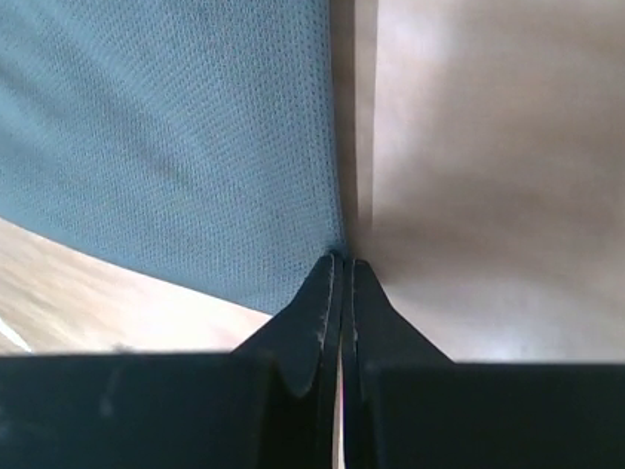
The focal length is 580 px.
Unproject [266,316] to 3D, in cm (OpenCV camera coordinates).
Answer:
(-1.4, 2.5, 18.3)

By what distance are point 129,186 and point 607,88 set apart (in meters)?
0.134

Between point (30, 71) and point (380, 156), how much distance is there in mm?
111

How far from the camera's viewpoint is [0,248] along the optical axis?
0.252m

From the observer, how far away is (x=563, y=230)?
0.389 feet

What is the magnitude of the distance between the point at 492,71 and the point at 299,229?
0.065m

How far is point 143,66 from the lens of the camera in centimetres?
15.1

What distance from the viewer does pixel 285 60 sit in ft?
0.425

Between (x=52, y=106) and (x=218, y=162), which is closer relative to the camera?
(x=218, y=162)

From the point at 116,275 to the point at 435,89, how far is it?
0.144 metres

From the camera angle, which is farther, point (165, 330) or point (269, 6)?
point (165, 330)

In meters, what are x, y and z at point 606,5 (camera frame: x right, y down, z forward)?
(0.051, -0.040, 0.094)

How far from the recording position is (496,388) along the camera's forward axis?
1.33 inches

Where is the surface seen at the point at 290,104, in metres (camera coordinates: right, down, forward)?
(-0.005, -0.030, 0.135)

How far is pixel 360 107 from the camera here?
0.130m

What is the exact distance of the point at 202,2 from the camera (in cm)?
13.3

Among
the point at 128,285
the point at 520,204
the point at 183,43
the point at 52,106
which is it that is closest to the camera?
the point at 520,204

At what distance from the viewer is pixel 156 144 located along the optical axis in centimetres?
16.3

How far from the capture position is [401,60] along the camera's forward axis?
0.390ft

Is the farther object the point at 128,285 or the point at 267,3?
the point at 128,285

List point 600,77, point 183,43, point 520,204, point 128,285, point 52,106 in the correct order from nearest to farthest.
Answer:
point 600,77
point 520,204
point 183,43
point 52,106
point 128,285

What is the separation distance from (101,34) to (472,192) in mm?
103

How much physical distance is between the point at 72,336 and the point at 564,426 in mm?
254
